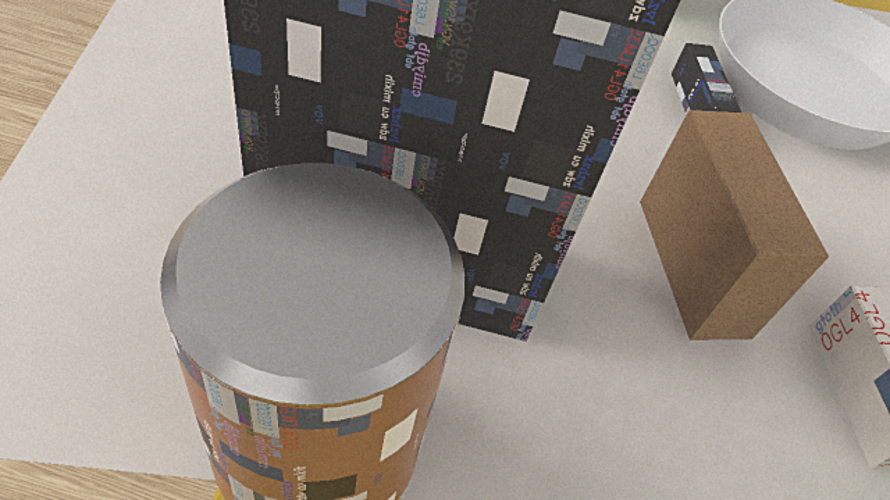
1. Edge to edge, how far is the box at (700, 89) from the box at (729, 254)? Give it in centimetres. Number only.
5.1
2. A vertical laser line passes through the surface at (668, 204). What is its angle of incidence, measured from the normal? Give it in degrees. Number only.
90
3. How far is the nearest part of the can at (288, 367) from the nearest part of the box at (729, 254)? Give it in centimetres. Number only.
12.9
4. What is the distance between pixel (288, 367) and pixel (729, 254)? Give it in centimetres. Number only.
19.6
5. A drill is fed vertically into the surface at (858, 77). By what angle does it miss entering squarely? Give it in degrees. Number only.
0
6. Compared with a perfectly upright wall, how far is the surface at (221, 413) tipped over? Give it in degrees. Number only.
0
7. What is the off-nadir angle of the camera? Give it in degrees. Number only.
40
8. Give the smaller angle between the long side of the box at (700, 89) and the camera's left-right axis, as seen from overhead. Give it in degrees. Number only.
89
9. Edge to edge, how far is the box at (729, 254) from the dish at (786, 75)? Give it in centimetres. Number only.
8.5
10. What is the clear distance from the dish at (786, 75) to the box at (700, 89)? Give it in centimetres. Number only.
0.7
